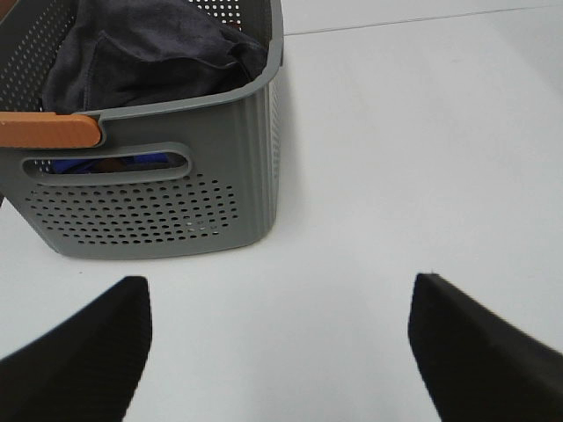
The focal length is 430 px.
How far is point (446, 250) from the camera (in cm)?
42.0
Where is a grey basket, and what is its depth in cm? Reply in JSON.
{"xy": [150, 212], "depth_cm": 36.3}
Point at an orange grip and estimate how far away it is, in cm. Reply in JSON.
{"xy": [48, 131], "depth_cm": 27.9}
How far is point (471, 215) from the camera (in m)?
0.45
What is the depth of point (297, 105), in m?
0.58
